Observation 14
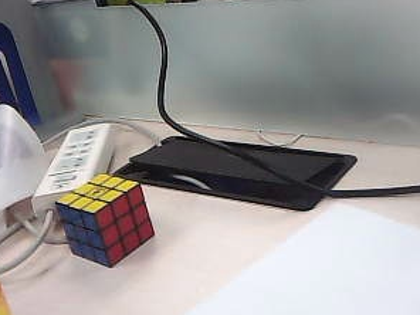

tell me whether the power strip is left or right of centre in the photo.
left

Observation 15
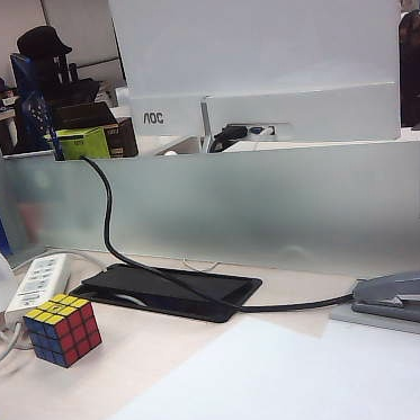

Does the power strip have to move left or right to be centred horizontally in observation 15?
right

